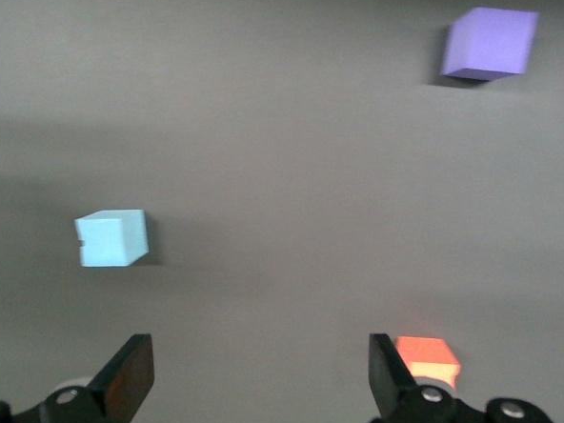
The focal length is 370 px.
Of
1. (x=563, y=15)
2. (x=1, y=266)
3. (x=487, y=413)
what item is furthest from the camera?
(x=1, y=266)

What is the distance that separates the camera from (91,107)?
474mm

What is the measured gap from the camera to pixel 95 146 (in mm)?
484

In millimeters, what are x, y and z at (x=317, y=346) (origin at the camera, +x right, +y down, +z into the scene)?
(52, 197, 535)

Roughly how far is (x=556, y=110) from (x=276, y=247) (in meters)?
0.390

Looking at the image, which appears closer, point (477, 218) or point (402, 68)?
point (402, 68)

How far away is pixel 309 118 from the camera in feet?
1.535

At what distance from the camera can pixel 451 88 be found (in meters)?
0.454

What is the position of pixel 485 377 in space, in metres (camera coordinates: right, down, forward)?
(0.299, 0.244, 0.536)

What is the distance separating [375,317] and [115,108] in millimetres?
452

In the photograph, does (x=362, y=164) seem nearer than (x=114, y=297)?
Yes

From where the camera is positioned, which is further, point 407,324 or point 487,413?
point 407,324

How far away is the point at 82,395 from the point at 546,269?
0.574 metres

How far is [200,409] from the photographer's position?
22.22 inches

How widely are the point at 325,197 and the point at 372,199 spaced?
0.063 metres

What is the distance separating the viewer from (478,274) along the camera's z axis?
0.504m

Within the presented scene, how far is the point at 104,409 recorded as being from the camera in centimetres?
11.4

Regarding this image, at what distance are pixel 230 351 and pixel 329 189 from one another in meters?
0.279

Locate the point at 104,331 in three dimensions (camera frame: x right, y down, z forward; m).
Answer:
(-0.266, 0.179, 0.542)

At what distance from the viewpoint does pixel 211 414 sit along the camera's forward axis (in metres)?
0.566

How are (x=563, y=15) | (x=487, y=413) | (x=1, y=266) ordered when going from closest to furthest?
(x=487, y=413)
(x=563, y=15)
(x=1, y=266)

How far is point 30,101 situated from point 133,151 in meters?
0.147

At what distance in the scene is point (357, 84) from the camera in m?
0.457
